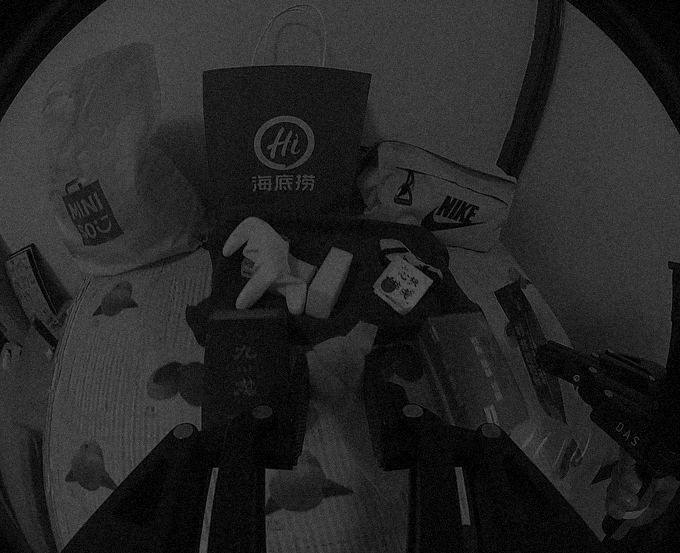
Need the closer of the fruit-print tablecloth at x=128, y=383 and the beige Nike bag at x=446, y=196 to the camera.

fruit-print tablecloth

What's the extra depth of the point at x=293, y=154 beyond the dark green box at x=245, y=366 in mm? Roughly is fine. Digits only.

126

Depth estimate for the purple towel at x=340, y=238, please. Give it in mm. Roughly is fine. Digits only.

429

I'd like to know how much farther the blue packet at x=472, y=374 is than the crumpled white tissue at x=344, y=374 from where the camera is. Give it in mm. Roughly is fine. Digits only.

115

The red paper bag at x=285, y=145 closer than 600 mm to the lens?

yes

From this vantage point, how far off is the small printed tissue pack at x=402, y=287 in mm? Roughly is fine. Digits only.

345

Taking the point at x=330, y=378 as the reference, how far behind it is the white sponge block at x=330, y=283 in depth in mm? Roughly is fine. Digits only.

175

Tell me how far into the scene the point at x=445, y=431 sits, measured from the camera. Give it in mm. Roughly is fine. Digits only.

64

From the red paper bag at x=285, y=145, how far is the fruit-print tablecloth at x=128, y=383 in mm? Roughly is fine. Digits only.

369

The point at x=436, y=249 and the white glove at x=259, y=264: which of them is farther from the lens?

point at x=436, y=249

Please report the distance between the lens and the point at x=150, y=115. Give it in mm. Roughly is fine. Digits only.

194

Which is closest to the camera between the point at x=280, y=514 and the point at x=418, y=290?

point at x=280, y=514

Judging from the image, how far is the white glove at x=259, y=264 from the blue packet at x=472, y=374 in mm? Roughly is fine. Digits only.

268

